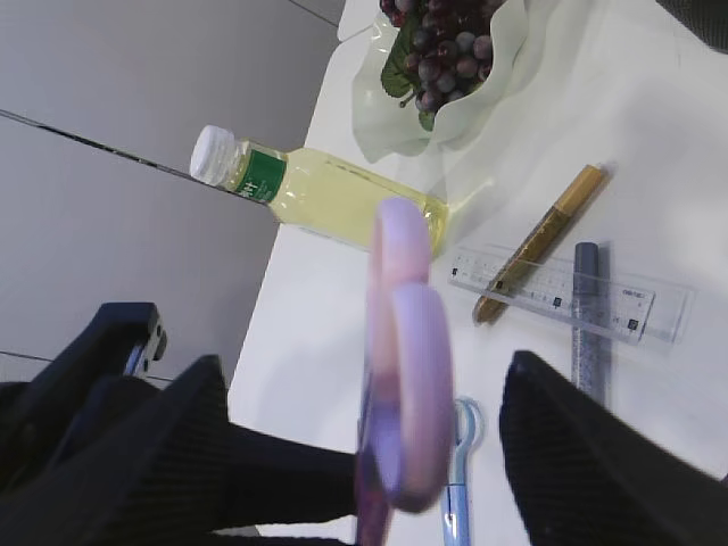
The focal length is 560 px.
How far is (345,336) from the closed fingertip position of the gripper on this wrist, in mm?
452

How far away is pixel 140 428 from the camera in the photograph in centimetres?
8.8

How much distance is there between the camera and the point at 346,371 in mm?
547

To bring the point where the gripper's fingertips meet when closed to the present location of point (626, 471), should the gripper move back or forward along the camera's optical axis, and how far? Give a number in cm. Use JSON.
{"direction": "back", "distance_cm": 4.7}

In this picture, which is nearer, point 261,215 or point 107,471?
point 107,471

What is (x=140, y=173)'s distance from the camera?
107.9 centimetres

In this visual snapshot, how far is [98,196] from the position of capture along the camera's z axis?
3.452ft

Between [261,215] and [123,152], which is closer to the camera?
[123,152]

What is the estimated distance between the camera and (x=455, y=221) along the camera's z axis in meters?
0.465

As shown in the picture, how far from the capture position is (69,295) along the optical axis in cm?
105.9

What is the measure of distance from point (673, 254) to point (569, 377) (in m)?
0.090

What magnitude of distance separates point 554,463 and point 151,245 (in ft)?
3.666

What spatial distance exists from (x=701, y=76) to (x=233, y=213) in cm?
97.7

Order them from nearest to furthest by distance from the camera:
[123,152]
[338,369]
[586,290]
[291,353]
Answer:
1. [586,290]
2. [338,369]
3. [291,353]
4. [123,152]

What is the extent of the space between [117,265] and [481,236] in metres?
0.873

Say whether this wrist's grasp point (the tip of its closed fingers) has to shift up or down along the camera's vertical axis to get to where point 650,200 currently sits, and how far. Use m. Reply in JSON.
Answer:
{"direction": "up", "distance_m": 0.054}

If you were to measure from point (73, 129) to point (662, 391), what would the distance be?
1.044 m

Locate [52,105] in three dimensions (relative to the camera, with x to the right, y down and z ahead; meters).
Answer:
(-0.557, -0.259, 1.000)

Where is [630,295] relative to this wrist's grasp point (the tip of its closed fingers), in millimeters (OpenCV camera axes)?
(140, -2, 175)

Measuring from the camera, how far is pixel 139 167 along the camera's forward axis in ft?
3.533

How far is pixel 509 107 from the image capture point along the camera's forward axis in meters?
0.446

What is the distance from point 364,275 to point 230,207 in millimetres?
673

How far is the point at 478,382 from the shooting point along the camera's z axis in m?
0.390

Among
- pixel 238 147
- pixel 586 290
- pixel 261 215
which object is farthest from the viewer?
pixel 261 215

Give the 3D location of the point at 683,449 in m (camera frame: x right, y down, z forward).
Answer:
(0.149, 0.094, 0.265)

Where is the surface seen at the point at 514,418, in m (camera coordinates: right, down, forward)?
(0.029, 0.033, 0.111)
